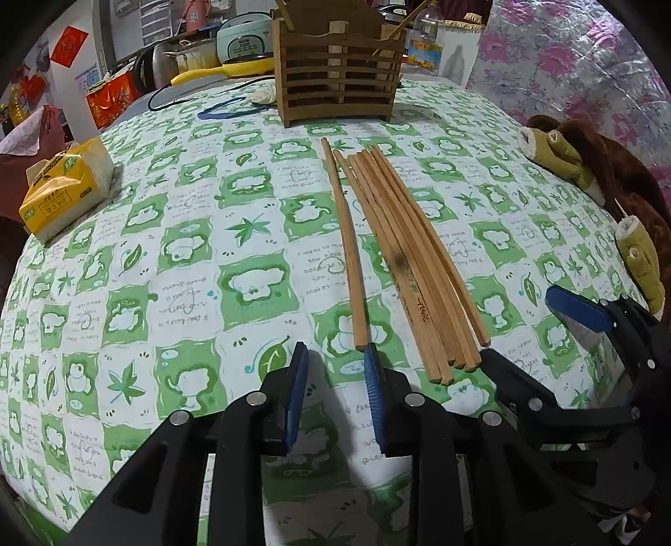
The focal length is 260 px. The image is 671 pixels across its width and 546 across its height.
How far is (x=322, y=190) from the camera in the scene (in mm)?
192

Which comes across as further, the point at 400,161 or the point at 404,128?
the point at 404,128

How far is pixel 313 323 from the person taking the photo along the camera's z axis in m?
0.135

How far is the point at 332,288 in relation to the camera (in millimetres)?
147

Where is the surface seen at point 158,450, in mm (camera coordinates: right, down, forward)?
(-51, 47, 49)

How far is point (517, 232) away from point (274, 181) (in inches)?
8.59

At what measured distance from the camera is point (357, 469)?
3.78 inches

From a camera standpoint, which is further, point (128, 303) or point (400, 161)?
point (400, 161)

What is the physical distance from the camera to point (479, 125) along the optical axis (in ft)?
1.058

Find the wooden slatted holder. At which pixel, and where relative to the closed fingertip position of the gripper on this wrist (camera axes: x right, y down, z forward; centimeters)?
(339, 71), offset (0.4, -27.3, 8.2)

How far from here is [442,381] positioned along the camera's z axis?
0.392 ft

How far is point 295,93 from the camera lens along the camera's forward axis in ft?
0.736

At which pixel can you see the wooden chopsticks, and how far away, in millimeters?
(402, 261), 157 millimeters

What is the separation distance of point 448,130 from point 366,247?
0.856 feet

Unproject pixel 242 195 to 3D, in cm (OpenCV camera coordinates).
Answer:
(-7.5, -7.2, 18.6)

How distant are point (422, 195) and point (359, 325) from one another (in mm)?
132

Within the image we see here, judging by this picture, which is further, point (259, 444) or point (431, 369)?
point (431, 369)

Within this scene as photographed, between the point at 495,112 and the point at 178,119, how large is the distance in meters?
0.631

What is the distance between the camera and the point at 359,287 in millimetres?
146
